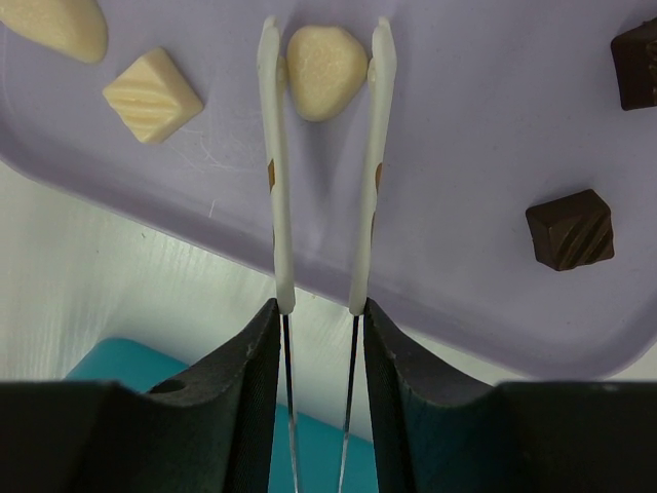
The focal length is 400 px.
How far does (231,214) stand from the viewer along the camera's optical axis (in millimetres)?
177

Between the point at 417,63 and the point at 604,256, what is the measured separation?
10.5cm

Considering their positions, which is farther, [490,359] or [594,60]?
[490,359]

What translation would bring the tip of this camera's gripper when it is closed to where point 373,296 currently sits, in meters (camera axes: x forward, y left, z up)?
(0.040, -0.024, -0.002)

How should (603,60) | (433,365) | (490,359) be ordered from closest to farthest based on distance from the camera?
(433,365)
(603,60)
(490,359)

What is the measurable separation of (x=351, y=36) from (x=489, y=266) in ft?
0.36

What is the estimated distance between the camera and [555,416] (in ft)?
0.11

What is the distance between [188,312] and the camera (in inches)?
8.02

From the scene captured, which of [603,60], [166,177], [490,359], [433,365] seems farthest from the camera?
[490,359]

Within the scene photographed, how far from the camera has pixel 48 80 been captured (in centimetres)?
16.0

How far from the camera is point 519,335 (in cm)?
19.2

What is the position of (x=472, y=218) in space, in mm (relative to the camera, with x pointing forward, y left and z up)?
(170, -62, 12)

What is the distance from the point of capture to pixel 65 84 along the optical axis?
0.16 meters

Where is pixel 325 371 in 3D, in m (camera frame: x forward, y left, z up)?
(0.212, 0.000, -0.066)

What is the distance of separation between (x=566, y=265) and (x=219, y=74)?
157 millimetres

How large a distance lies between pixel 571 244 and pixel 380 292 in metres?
0.08

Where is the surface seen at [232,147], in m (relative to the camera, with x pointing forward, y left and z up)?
(0.165, 0.039, 0.041)

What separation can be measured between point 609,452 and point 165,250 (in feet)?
0.62

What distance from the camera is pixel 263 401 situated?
8.1 cm

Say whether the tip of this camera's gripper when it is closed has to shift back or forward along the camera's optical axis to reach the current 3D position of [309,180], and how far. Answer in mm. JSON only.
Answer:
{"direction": "forward", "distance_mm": 20}

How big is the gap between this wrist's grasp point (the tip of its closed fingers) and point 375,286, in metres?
0.04

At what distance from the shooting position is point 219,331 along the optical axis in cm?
20.7

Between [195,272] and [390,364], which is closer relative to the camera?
[390,364]

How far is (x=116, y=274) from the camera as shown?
198mm

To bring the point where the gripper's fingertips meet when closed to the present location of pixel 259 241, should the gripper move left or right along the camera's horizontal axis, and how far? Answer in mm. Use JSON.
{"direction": "left", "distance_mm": 28}

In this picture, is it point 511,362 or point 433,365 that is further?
point 511,362

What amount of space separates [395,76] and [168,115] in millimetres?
86
